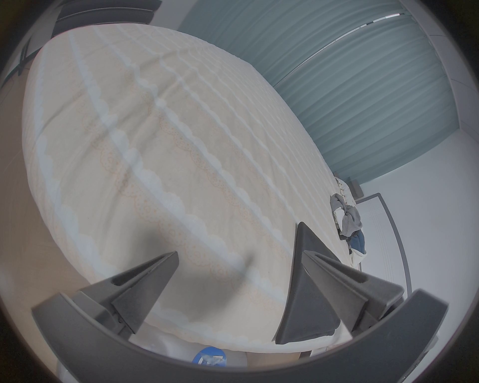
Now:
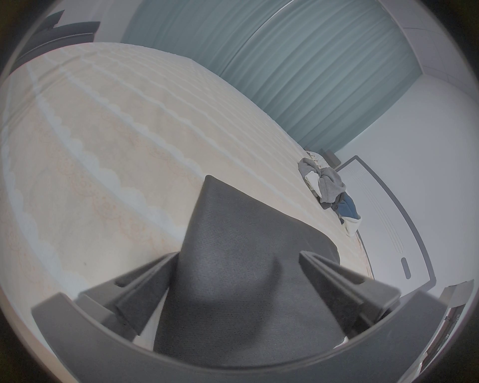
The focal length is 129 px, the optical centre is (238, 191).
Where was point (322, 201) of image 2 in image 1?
[341, 234]
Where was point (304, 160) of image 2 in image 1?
[335, 195]
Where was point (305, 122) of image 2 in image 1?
[342, 149]
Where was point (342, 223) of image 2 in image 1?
[350, 253]
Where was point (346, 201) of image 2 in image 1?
[359, 237]
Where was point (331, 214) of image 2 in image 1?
[344, 245]
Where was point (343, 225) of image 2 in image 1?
[351, 255]
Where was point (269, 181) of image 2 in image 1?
[316, 219]
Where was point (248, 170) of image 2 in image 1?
[309, 211]
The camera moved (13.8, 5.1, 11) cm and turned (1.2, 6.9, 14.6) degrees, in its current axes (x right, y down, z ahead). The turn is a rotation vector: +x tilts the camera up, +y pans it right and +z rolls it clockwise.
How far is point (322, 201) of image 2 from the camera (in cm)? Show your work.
Match in image 1: (341, 234)
Lens distortion: too large to triangulate
Depth: about 41.7 cm
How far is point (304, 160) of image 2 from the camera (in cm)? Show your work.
Match in image 1: (335, 195)
Lens distortion: too large to triangulate
Depth: about 53.2 cm
